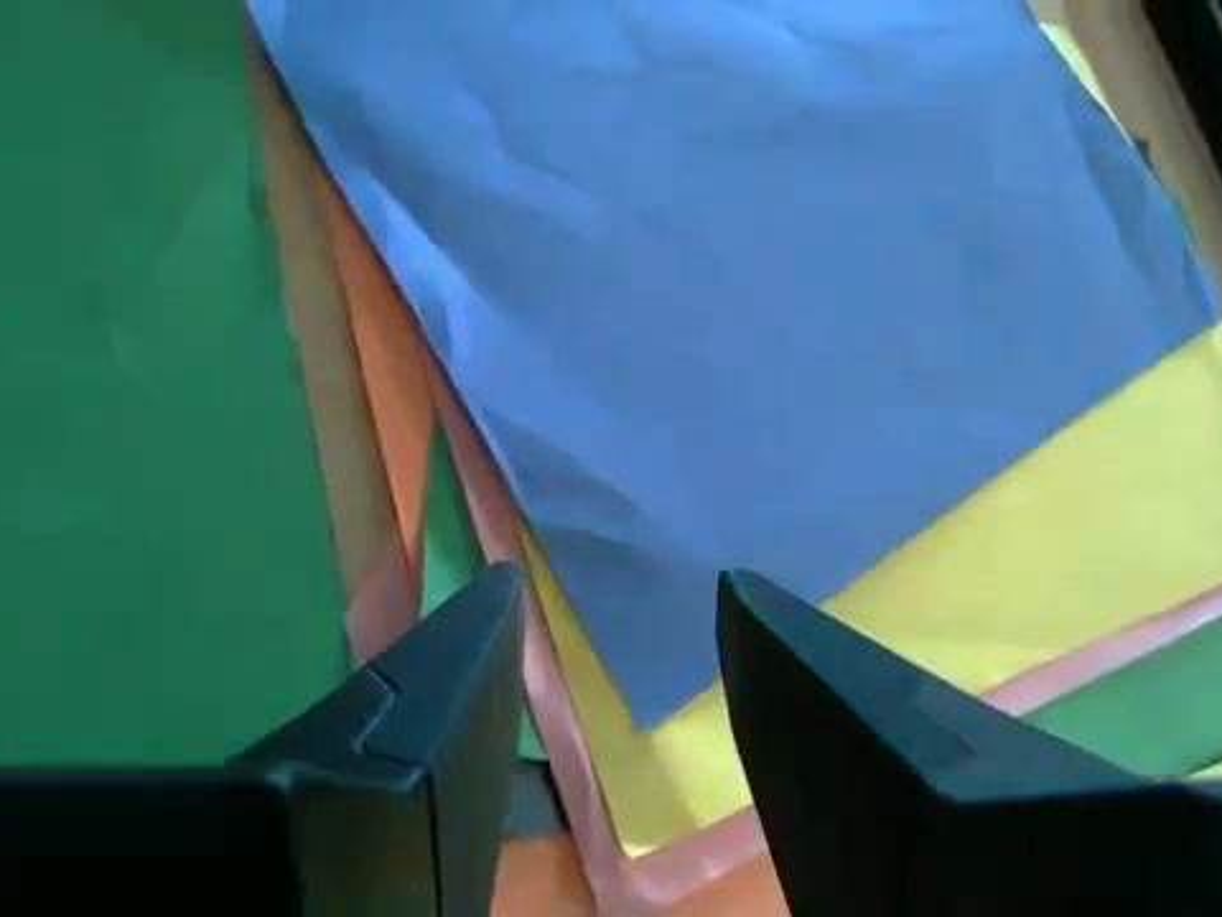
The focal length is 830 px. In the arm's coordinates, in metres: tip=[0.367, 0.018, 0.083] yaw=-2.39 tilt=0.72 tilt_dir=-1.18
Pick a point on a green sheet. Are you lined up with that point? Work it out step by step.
Green sheet: pixel (36, 582)
Going straight down, the gripper lands at: (474, 656)
Gap right in the picture ~ -0.096 m
Gap up in the picture ~ 0.013 m
Picture right, in the arm's axes = (cos(yaw), sin(yaw)) = (cos(-2.39), sin(-2.39)) = (-0.731, -0.683)
Picture up, in the arm's axes = (-sin(yaw), cos(yaw)) = (0.683, -0.731)
Move = gap right * picture right + gap up * picture up = -0.096 * (-0.731, -0.683) + 0.013 * (0.683, -0.731) = (0.079, 0.056) m
New position = tip + move = (0.367, 0.018) + (0.079, 0.056) = (0.446, 0.074) m
Distance to move = sqrt(0.079**2 + 0.056**2) = 0.097 m
Lined up (within 0.02 m)? 0.097 >= 0.02, so no
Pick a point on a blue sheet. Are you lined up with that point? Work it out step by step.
Blue sheet: pixel (780, 230)
Going straight down, the gripper lands at: (474, 656)
Gap right in the picture ~ 0.096 m
Gap up in the picture ~ 0.135 m
Picture right, in the arm's axes = (cos(yaw), sin(yaw)) = (cos(-2.39), sin(-2.39)) = (-0.731, -0.683)
Picture up, in the arm's axes = (-sin(yaw), cos(yaw)) = (0.683, -0.731)
Move = gap right * picture right + gap up * picture up = 0.096 * (-0.731, -0.683) + 0.135 * (0.683, -0.731) = (0.022, -0.164) m
New position = tip + move = (0.367, 0.018) + (0.022, -0.164) = (0.389, -0.146) m
Distance to move = sqrt(0.022**2 + (-0.164)**2) = 0.165 m
Lined up (within 0.02 m)? 0.165 >= 0.02, so no
